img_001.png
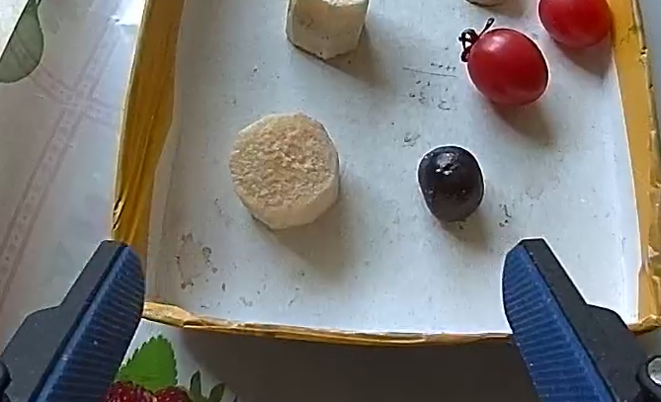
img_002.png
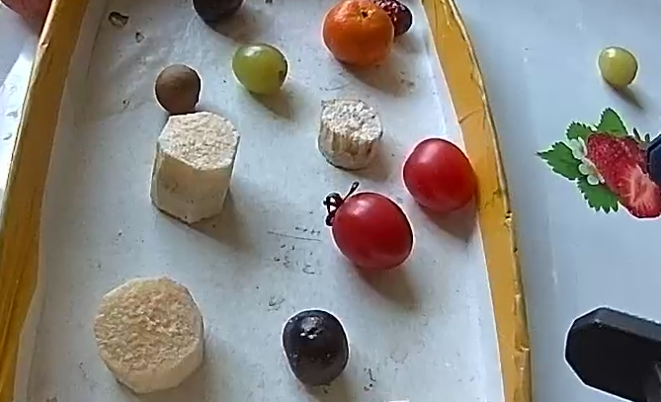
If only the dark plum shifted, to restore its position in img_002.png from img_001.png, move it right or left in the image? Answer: left
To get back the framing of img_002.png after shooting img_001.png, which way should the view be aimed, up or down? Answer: up
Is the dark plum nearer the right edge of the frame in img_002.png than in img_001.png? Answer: no
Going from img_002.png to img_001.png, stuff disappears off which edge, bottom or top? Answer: top
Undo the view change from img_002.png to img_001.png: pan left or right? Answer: right
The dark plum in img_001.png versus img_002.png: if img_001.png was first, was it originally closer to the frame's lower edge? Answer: no
